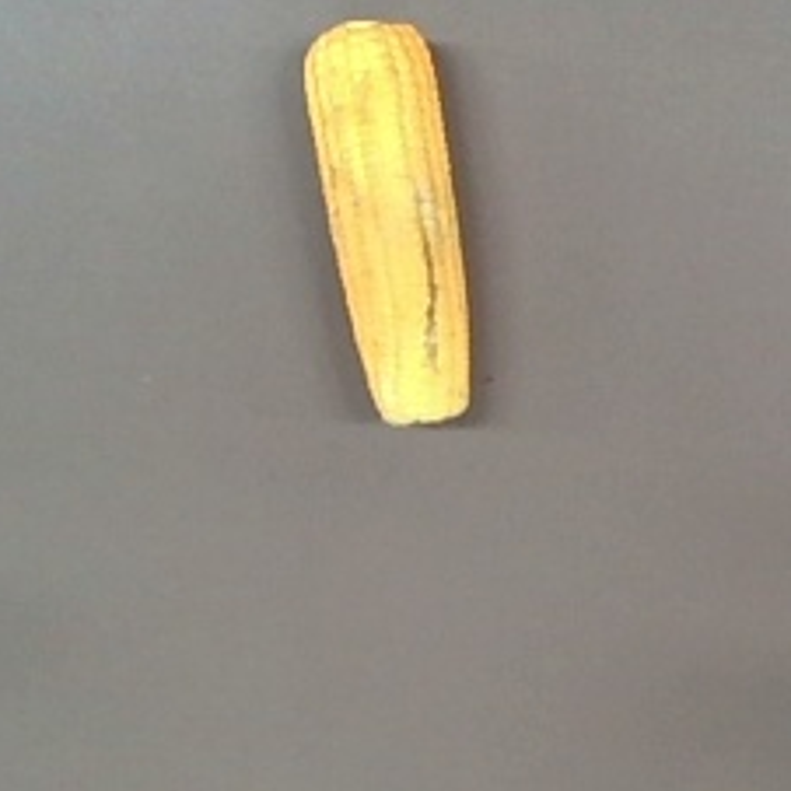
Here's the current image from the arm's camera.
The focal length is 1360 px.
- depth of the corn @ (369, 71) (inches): 19.6
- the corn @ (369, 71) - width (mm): 46
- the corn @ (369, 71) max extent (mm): 152
